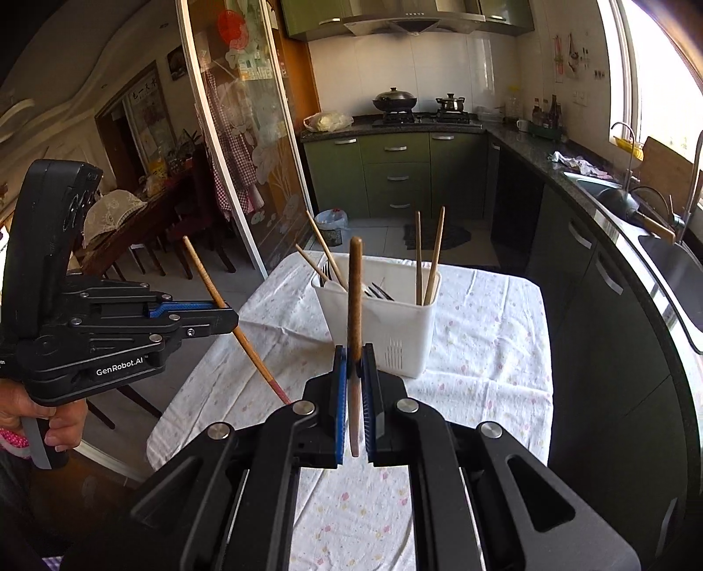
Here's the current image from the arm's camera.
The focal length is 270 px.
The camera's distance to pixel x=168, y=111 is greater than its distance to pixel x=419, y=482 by 2.0 metres.
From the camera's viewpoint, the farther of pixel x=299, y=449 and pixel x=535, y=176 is pixel x=535, y=176.
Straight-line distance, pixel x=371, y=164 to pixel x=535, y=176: 1.2 metres.
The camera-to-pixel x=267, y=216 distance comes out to 1.4 metres.
